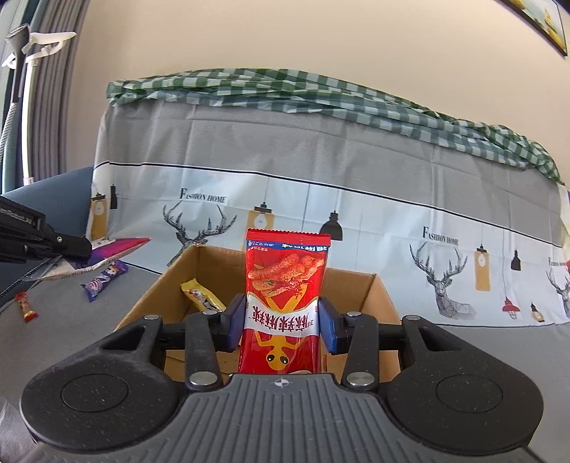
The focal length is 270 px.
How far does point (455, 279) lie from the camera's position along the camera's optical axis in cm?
58.0

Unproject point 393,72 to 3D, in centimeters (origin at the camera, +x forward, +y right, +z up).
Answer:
(67.5, 35.4, 53.3)

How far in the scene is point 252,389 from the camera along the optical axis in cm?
5.4

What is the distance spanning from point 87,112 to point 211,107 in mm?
621

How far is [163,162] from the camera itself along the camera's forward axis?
0.615 meters

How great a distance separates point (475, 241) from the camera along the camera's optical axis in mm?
603

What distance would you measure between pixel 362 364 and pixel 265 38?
2.959ft

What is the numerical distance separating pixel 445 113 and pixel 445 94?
0.224ft

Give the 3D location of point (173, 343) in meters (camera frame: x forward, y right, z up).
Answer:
(0.084, -0.039, -0.037)

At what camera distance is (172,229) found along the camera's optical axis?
23.93 inches

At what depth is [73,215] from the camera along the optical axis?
468 millimetres

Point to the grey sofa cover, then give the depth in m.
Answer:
(107, 313), 0.366 m

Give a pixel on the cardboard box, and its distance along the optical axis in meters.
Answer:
(371, 296), 0.376 meters

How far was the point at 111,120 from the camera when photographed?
0.560 meters

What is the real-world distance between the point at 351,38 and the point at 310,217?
607 mm

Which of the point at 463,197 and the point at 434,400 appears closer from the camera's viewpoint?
the point at 434,400

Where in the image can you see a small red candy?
[25, 306]

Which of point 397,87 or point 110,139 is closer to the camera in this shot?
point 110,139

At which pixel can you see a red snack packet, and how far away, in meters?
[285,303], 0.126 meters

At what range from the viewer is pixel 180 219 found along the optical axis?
61.0cm

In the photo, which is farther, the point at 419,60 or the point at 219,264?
the point at 419,60

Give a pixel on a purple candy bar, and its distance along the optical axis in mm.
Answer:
(105,281), 419 mm
